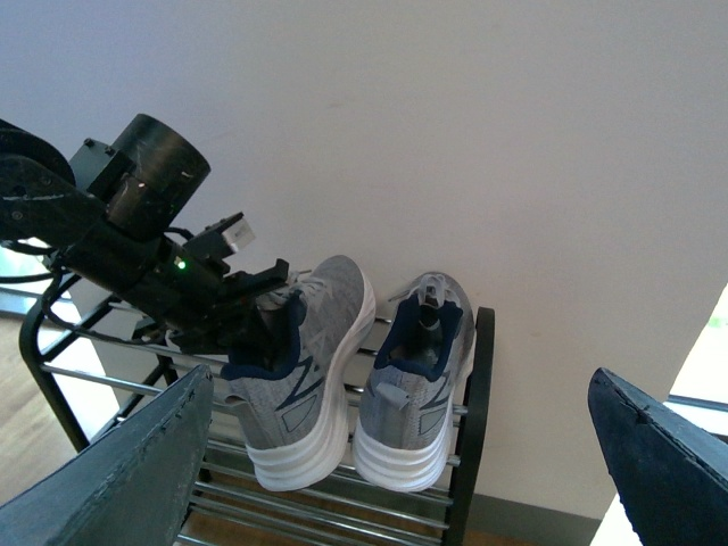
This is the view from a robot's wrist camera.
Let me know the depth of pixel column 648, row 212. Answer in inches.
Around 18.5 in.
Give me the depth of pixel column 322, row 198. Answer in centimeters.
Depth: 54.4 cm.
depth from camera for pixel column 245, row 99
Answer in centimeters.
50.5 cm.
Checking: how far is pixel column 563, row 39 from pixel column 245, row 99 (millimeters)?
The distance is about 329 mm.
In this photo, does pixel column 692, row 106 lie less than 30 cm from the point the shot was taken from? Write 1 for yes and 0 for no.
0
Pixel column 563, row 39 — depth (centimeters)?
About 40.7 cm.
